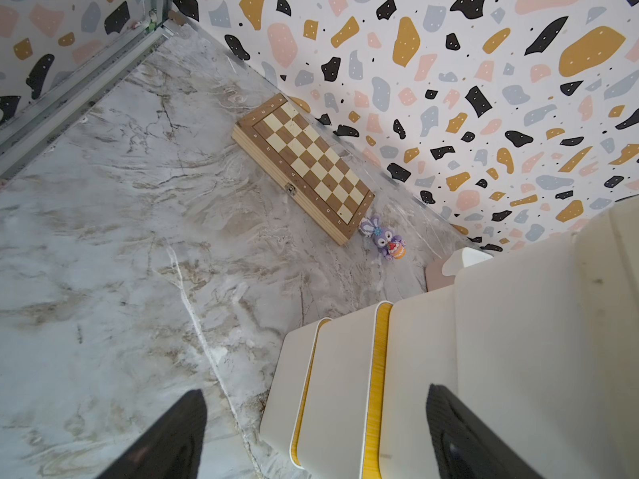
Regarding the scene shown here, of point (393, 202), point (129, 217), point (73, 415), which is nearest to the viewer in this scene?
point (73, 415)

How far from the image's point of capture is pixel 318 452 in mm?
199

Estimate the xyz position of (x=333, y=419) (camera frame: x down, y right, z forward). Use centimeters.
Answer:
(12.7, 1.1, 19.8)

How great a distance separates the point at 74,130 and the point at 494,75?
58.9 cm

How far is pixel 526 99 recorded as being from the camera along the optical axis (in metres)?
0.450

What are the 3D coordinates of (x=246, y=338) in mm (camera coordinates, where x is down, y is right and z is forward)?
(115, -90, 329)

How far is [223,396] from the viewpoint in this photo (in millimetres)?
295

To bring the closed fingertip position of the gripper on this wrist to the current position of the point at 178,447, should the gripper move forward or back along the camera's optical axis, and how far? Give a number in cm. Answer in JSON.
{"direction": "back", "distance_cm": 1.9}

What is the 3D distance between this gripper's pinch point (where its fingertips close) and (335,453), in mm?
124

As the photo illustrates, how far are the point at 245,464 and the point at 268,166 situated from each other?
1.181ft

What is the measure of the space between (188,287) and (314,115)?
0.413 m

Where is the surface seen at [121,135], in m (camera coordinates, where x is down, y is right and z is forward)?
(-0.121, -0.247, 0.340)

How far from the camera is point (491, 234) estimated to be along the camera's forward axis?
2.302 feet

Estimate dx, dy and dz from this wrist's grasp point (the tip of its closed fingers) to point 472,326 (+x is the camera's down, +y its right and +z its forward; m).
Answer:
(-0.009, 0.085, 0.054)

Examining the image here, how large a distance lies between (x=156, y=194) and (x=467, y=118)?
0.521 metres

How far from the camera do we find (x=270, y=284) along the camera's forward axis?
37.0 centimetres

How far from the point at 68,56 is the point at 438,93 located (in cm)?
55.3

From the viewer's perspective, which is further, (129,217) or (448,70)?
(448,70)

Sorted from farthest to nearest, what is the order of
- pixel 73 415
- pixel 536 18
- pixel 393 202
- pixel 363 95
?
pixel 393 202 > pixel 363 95 > pixel 536 18 > pixel 73 415

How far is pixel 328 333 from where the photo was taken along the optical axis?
0.256 meters

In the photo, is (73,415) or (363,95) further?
(363,95)

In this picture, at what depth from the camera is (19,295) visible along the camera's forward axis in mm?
243

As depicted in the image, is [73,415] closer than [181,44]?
Yes

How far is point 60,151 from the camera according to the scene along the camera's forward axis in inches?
11.86

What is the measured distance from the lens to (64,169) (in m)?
0.297

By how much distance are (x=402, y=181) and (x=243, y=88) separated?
1.269 feet

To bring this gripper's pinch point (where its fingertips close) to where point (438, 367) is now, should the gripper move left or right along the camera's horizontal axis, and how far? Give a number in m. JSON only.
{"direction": "right", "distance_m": 0.070}
